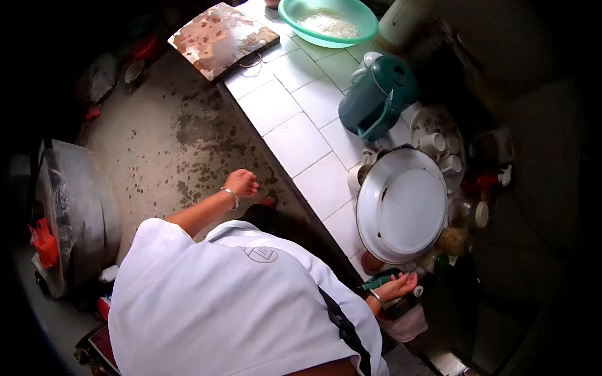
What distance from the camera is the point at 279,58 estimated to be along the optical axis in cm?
55.9

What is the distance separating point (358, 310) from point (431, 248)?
452 millimetres

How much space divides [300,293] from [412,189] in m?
0.420

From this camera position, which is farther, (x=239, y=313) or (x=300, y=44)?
(x=300, y=44)

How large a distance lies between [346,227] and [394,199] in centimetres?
17.0

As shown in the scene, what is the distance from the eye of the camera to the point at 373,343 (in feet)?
0.660

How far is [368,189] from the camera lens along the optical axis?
46.8 centimetres

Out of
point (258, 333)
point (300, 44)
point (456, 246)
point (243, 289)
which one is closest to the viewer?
point (258, 333)

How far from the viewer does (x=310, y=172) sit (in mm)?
552

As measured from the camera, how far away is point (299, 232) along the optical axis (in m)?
1.286

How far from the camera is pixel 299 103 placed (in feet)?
1.832

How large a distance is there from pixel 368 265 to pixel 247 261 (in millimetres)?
490

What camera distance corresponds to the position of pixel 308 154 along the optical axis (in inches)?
21.70

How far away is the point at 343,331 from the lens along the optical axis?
17.3cm

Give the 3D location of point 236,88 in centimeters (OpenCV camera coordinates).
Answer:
(-20.4, -31.5, 53.9)

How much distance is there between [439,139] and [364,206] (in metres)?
0.383

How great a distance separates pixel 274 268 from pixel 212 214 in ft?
0.804

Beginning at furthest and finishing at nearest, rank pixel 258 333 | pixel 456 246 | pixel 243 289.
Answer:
pixel 456 246
pixel 243 289
pixel 258 333

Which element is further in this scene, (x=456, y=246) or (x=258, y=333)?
(x=456, y=246)

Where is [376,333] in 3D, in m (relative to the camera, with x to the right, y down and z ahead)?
(0.119, 0.229, 0.215)

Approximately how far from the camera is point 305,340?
135 millimetres

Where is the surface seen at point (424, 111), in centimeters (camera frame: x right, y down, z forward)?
(49.6, -29.7, 60.3)

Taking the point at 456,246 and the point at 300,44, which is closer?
the point at 456,246
